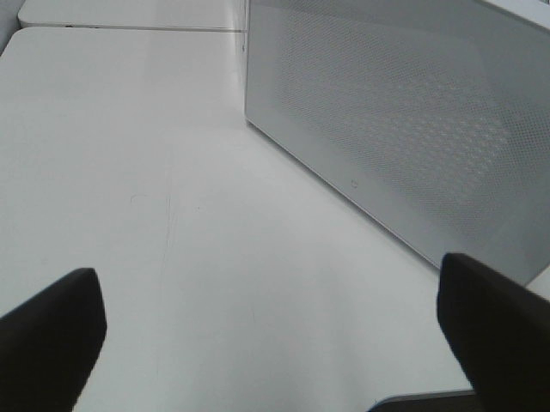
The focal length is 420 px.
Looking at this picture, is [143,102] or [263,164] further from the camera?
[143,102]

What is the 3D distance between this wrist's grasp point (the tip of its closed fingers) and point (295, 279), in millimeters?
307

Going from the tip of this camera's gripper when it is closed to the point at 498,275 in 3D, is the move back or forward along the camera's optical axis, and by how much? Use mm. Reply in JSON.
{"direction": "back", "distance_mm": 20}

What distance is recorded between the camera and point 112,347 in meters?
0.366

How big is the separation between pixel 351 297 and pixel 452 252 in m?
0.104

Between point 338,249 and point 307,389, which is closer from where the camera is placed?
point 307,389

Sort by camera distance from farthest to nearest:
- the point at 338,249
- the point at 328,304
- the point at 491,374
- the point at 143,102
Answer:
the point at 143,102 → the point at 338,249 → the point at 328,304 → the point at 491,374

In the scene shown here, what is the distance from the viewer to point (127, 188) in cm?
47.9

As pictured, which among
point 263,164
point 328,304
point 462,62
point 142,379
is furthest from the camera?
point 263,164

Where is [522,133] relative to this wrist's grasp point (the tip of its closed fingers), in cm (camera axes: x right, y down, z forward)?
(16.8, -6.8, 16.9)

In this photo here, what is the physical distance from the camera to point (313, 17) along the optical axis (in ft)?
1.248

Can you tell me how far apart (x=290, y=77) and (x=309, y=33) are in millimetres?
60

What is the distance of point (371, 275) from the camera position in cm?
43.0

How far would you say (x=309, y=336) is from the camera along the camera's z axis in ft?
1.261

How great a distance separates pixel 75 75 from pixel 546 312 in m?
0.643

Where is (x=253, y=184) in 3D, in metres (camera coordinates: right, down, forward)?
(-0.024, -0.004, 0.498)

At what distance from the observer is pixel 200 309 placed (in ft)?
1.289

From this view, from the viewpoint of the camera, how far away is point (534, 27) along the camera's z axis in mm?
250

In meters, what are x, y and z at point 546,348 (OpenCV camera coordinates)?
(0.050, 0.030, 0.079)

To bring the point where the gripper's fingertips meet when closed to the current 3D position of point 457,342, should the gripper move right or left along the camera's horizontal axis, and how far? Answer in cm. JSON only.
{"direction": "right", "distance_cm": 4.9}

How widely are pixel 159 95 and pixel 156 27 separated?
181mm

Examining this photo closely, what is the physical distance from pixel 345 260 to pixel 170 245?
0.591 feet

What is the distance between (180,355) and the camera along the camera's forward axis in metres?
0.365

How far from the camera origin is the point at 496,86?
0.942ft

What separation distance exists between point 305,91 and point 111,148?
24.9cm

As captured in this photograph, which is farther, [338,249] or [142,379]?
[338,249]

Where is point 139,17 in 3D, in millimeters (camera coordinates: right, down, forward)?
(-225, -285, 718)
